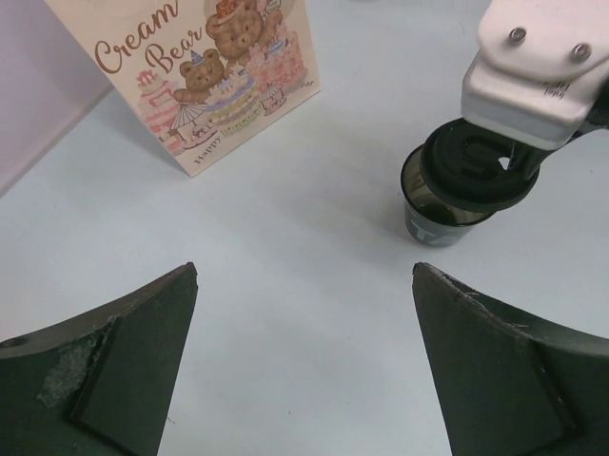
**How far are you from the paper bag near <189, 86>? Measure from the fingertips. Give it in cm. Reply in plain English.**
Looks like 30.1 centimetres.

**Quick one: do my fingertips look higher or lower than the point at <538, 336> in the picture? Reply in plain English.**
The fingertips are higher in the picture.

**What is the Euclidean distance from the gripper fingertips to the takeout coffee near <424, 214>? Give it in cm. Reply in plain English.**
18.9 centimetres, roughly.

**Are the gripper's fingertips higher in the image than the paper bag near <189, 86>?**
No.

